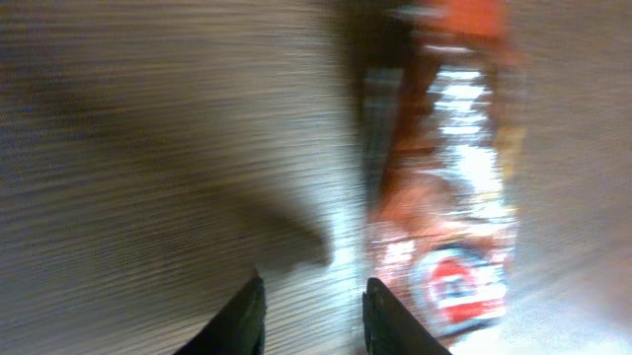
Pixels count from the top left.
* **farther one between the spot at [402, 133] and the spot at [602, 124]:** The spot at [602, 124].
* **viewer distance to the spot at [250, 202]:** 8.5 centimeters.
* **the spot at [255, 197] to the spot at [102, 68] straight line:** 4.4 centimeters.
* **d_depth(the spot at [508, 83], the spot at [102, 68]):** 4.2 centimeters.
* **camera range to the spot at [255, 197]:** 8.5 centimeters.
* **depth to the spot at [194, 166]:** 7.6 centimeters.
